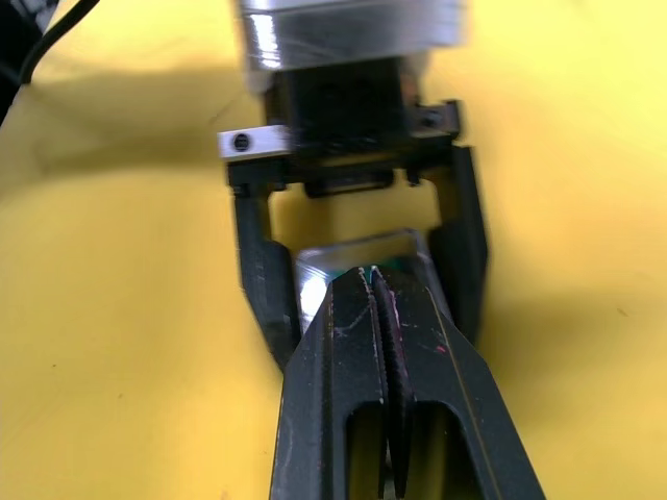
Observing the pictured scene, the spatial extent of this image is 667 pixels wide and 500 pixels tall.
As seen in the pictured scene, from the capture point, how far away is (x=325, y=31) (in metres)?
0.09

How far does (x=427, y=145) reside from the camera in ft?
0.43

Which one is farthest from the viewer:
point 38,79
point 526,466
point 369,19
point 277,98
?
point 38,79

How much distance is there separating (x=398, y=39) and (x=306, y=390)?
3.06 inches

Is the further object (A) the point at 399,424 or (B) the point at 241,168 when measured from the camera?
(B) the point at 241,168

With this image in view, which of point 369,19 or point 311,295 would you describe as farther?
point 311,295

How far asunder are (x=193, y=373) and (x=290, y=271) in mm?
51

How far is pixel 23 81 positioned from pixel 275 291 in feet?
0.73

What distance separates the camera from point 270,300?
0.407 feet

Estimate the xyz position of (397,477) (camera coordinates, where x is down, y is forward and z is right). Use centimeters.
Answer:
(3.7, 6.5, 1.0)

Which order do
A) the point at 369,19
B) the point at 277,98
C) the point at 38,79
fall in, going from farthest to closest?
the point at 38,79, the point at 277,98, the point at 369,19

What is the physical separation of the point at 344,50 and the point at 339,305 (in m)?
0.06

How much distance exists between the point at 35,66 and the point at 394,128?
234 millimetres

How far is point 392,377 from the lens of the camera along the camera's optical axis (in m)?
0.06

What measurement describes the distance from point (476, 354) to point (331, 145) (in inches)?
2.88

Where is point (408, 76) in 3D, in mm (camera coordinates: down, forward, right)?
(-49, 118, 21)

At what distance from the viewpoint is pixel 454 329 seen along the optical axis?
7.2cm

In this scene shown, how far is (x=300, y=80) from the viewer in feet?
0.36

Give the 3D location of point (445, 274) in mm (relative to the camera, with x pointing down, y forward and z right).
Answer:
(9, 136, 37)

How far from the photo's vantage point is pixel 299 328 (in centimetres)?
12.5

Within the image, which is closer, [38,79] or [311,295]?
[311,295]

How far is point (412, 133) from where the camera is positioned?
0.12 metres

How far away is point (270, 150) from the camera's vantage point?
12.6cm
